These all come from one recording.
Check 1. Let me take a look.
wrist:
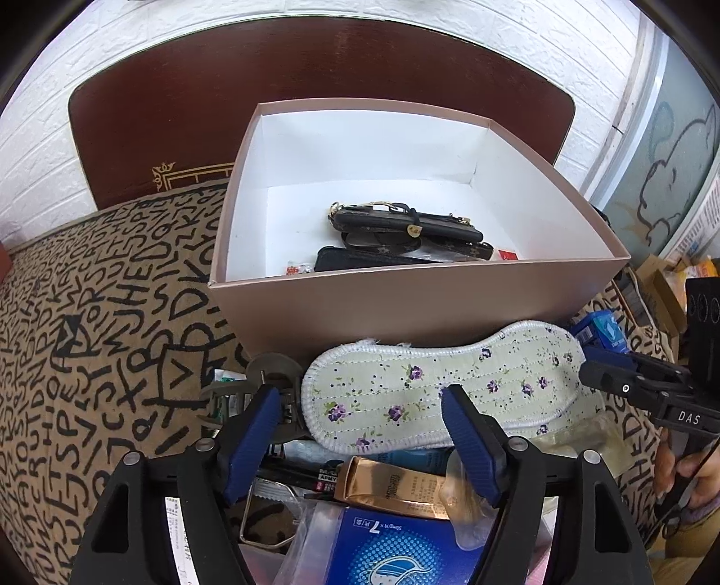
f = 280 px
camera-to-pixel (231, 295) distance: 10 cm
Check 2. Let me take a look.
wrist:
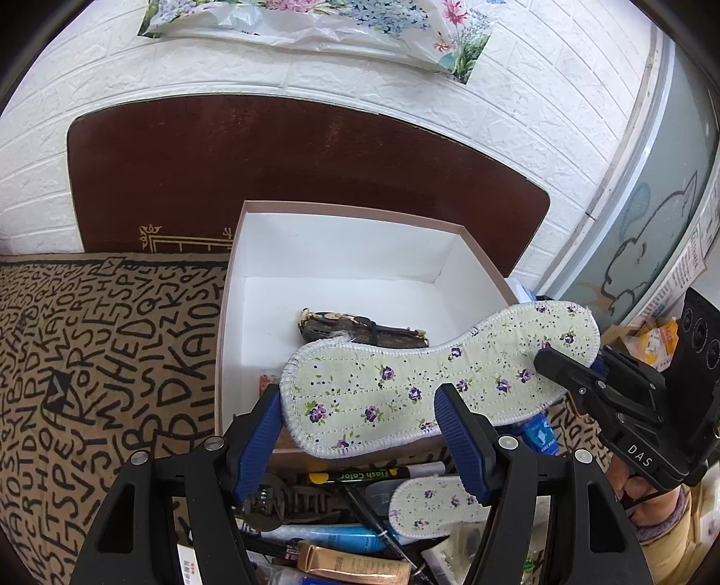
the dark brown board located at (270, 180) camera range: 33 cm
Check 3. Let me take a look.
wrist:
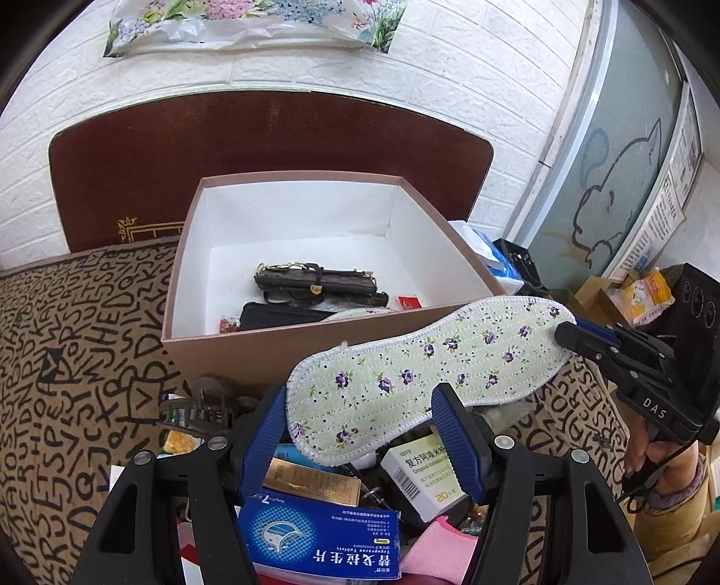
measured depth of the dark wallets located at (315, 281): 31 cm
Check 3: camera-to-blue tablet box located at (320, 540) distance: 13 cm
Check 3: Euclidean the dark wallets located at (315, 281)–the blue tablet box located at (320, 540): 26 cm
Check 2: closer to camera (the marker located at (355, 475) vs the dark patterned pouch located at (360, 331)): The marker
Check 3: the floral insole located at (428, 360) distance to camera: 17 cm
